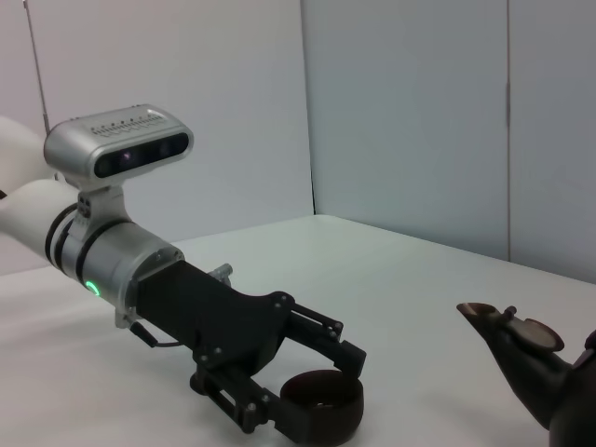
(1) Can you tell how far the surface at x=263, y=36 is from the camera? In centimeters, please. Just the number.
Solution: 87.9
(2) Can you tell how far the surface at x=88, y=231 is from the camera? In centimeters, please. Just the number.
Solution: 37.7
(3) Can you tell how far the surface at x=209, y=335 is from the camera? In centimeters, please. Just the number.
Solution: 32.7
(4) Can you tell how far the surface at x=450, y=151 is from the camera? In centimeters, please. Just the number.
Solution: 71.7
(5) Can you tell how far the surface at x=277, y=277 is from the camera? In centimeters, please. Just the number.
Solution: 65.6
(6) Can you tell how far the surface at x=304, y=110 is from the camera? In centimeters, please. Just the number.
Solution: 94.2
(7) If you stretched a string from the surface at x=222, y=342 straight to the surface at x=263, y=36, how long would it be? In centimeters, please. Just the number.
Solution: 66.2
